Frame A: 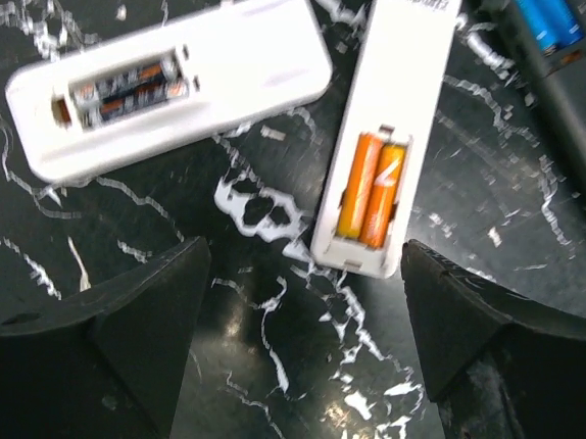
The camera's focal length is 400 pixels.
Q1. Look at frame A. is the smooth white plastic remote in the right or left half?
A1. left

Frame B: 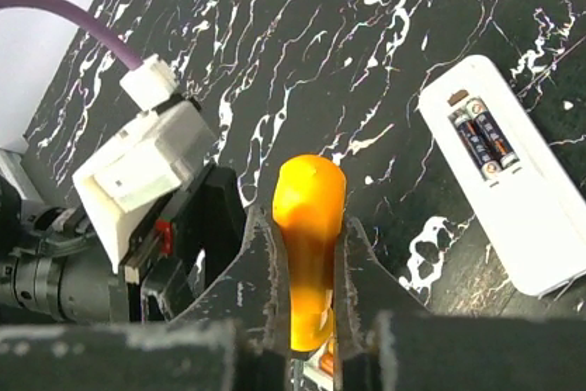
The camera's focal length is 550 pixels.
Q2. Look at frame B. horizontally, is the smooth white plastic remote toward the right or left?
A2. right

